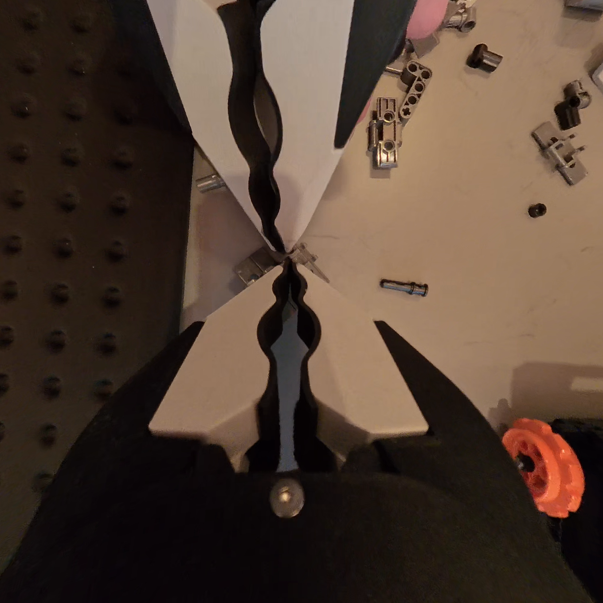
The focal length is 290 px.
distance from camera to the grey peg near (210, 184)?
6.0 inches.

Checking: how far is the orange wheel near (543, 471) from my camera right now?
5.6 inches.

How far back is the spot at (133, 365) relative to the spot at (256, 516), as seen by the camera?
3.4 inches.

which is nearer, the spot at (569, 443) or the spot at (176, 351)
The spot at (176, 351).

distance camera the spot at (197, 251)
6.2 inches.

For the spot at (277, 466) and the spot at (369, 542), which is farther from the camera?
The spot at (277, 466).

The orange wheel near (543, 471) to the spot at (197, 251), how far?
7.9 inches.

